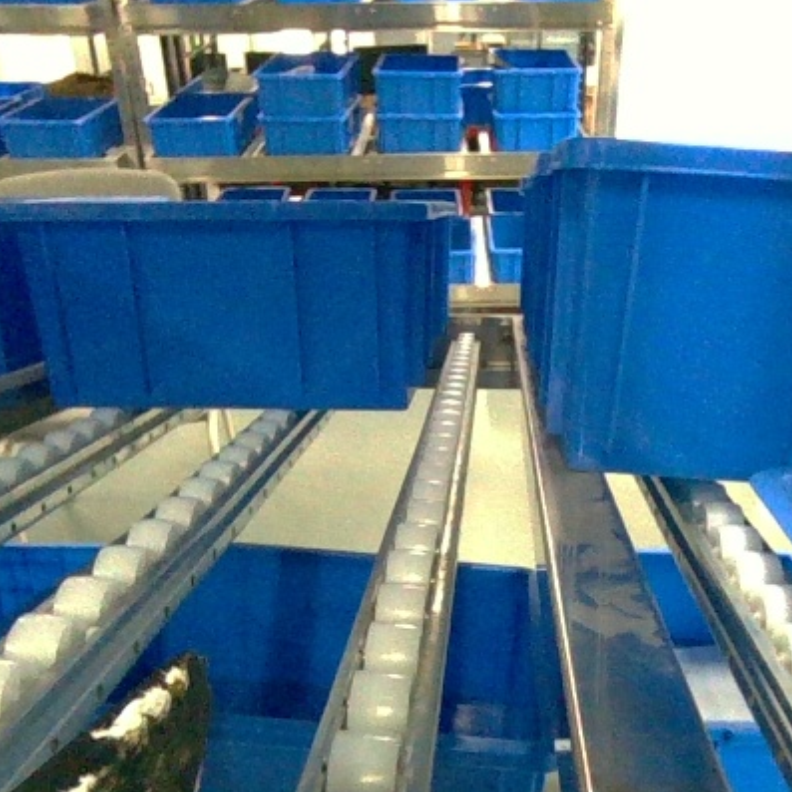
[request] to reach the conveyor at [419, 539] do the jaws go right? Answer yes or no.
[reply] no
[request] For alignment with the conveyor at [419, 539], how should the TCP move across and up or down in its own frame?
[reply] left: 3.7cm / down: 16.5cm
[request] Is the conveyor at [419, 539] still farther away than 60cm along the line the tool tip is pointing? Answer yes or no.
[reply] no
